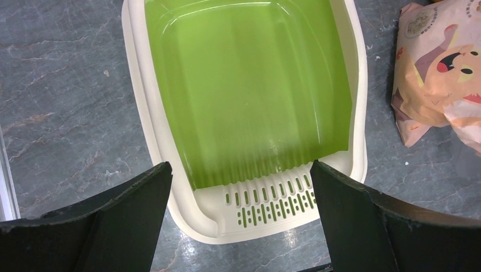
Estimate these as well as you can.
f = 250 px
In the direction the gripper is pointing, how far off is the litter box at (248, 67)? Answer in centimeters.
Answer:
That'd be 25.7 centimeters.
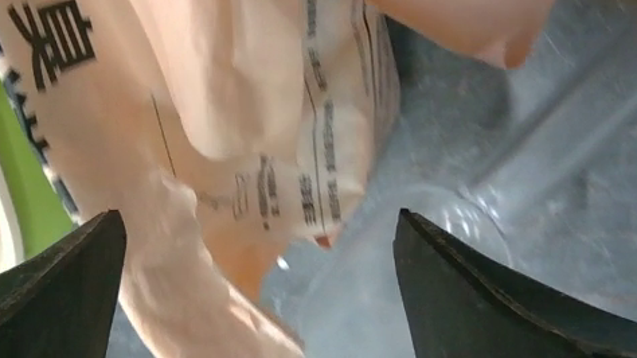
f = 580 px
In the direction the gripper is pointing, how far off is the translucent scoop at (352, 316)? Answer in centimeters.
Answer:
That'd be 5.2 centimeters.
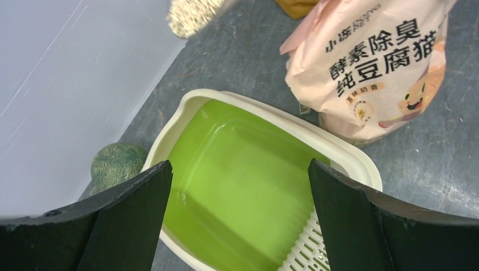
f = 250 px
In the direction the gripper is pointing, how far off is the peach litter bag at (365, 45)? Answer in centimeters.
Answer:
That'd be 17.3 centimeters.
